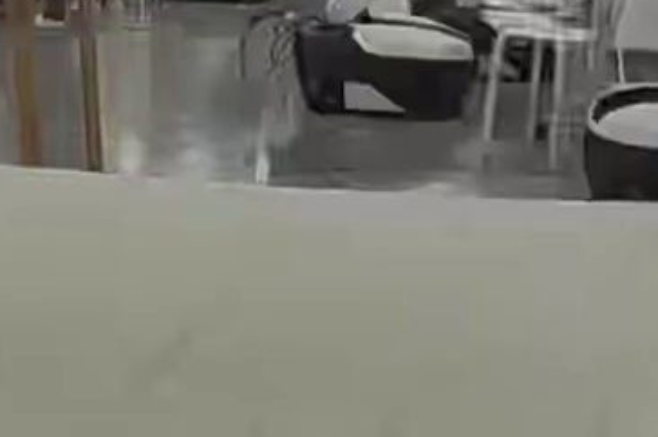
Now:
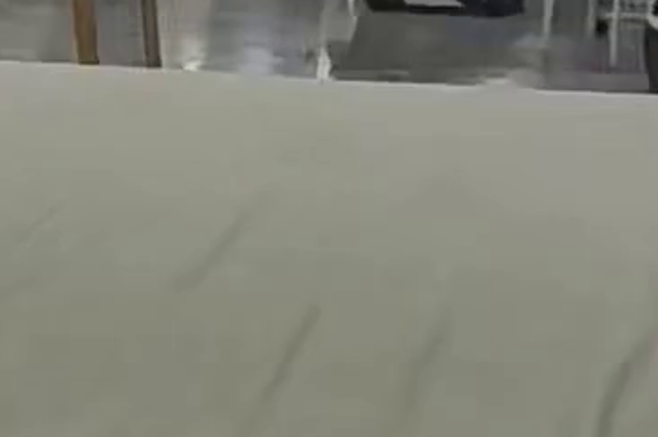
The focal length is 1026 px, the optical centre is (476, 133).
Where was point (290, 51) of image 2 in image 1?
[230, 153]
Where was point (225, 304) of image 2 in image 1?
[177, 411]
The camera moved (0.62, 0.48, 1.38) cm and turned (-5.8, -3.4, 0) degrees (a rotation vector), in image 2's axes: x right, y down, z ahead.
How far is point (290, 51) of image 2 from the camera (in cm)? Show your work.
Same point in image 1: (230, 153)
Lens distortion: small
Corrected for the turn = (230, 153) rotated by (5.8, 3.4, 0) degrees = (293, 49)
Parallax in x = 293 - 290 = 3 px, too small to triangulate
Depth ~ 344.0 cm
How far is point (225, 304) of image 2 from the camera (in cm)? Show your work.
Same point in image 1: (177, 411)
Lens distortion: too large to triangulate
Depth ~ 60.0 cm
